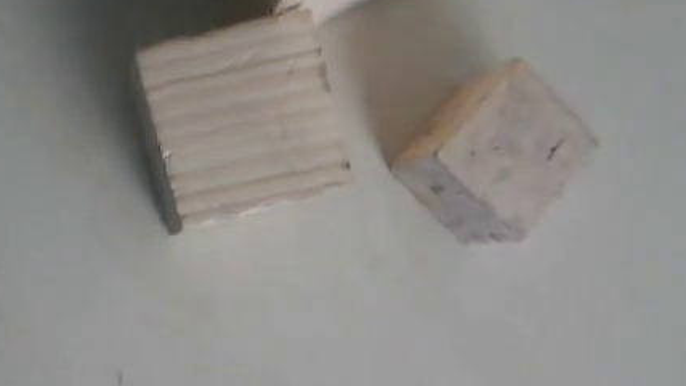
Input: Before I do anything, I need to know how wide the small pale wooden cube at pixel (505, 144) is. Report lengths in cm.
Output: 5.4 cm.
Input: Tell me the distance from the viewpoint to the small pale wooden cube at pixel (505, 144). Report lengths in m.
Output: 0.239 m.
